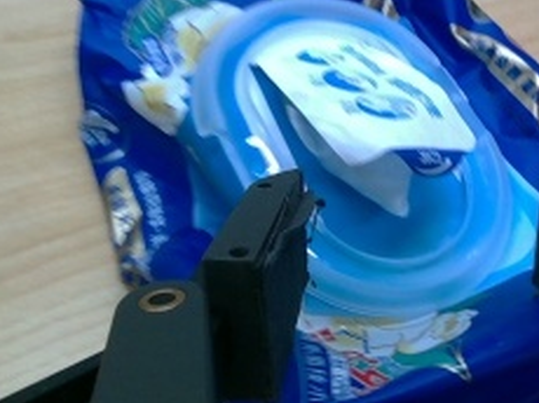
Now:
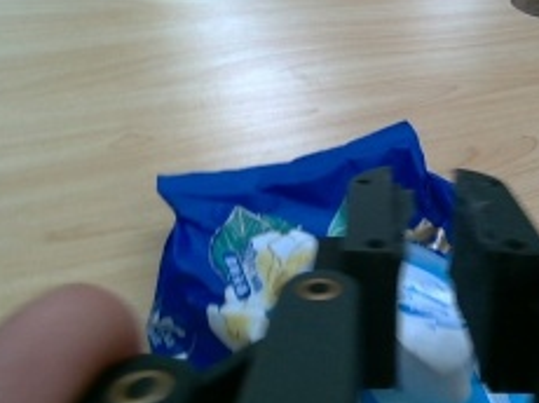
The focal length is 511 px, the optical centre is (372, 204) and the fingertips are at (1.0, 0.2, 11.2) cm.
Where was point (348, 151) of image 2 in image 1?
out of view
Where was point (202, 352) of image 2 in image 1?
[140, 142]
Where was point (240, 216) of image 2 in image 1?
out of view
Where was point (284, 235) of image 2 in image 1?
[207, 10]
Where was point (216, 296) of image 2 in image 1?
[133, 73]
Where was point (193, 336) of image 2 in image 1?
[125, 132]
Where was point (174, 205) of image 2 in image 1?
out of view
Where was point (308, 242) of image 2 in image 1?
[231, 12]
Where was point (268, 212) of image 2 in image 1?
out of view
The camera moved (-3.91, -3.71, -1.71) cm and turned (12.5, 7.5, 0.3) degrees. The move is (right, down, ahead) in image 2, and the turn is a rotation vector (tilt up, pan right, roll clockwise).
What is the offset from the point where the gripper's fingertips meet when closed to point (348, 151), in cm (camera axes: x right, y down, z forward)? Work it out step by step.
Match in image 1: out of view, so can't triangulate
Estimated depth: about 21.7 cm
Right of the camera = (x - centre x) * depth / focal length = (348 - 372) * 21.7 / 511 = -1.0 cm
Down from the camera = (y - centre y) * depth / focal length = (151 - 204) * 21.7 / 511 = -2.3 cm
Offset = (right, down, depth) - fingertips = (-1.0, -2.3, 21.7) - (1.0, 0.2, 11.2) = (-2.0, -2.5, 10.5) cm
Between the fingers? no
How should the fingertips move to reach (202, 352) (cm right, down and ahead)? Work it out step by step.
Match in image 1: (140, 142)
Lens distortion: small
With the camera's turn undone = (140, 142) rotated by (-12.5, -7.5, -0.3) degrees = (54, 255)
Disparity in x = 54 - 202 = -148 px
Pixels from centre = 54 - 372 = -318 px
Depth = (focal length * move right - pixels from centre * move ahead) / disparity = (511 * (-3.91) - (-318) * (-1.71)) / (-148) = (-1998.01 - 543.78) / (-148) = -2541.79 / (-148) = 17.2 cm
Right of the camera = (x - centre x) * depth / focal length = (202 - 372) * 17.2 / 511 = -5.7 cm
Down from the camera = (y - centre y) * depth / focal length = (352 - 204) * 17.2 / 511 = 5.0 cm
Offset = (right, down, depth) - fingertips = (-5.7, 5.0, 17.2) - (1.0, 0.2, 11.2) = (-6.7, 4.8, 6.0) cm
Between the fingers? no
